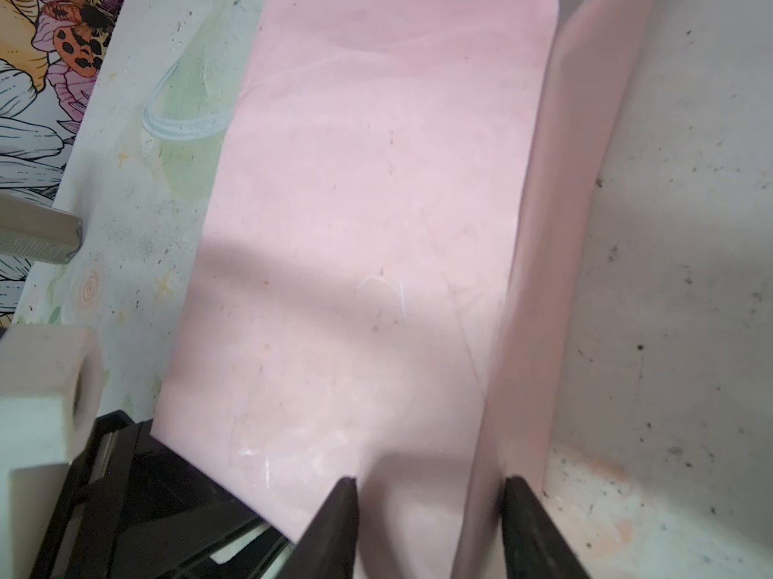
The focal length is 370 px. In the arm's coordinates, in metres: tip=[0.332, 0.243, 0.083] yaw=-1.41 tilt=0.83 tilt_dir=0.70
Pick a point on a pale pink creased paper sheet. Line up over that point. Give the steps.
Pale pink creased paper sheet: pixel (368, 316)
Where the gripper would land: (425, 498)
Error right in the picture ≈ -0.014 m
Error up in the picture ≈ 0.044 m
Picture right, in the arm's axes = (cos(yaw), sin(yaw)) = (cos(-1.41), sin(-1.41)) = (0.160, -0.987)
Picture up, in the arm's axes = (-sin(yaw), cos(yaw)) = (0.987, 0.160)
Move = error right · picture right + error up · picture up = -0.014 · (0.160, -0.987) + 0.044 · (0.987, 0.160) = (0.041, 0.021) m
New position = tip + move = (0.332, 0.243) + (0.041, 0.021) = (0.373, 0.264) m
Distance to move = √(0.041² + 0.021²) = 0.046 m
Already lined up (within 0.02 m)? 0.046 ≥ 0.02, so no
